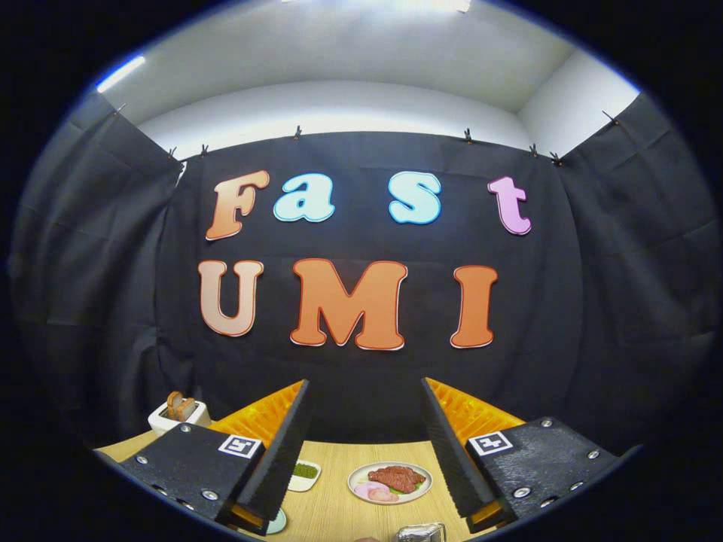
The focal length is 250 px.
Q: Determine whether the spot at pixel (406, 275) is positioned farther from the camera than the spot at pixel (196, 415). Reply YES or NO.
A: YES.
Q: Depth to the spot at pixel (544, 369), please.
A: 680 mm.
Q: How far does the camera sit from the spot at pixel (514, 260)?
A: 763 mm.
Q: How far from the camera would you say the spot at pixel (161, 257) is?
A: 791 mm.
Q: How far away from the viewer does the spot at pixel (466, 265) sit?
A: 765 mm.
Q: Depth estimate for the spot at pixel (554, 393), please.
A: 653 mm.
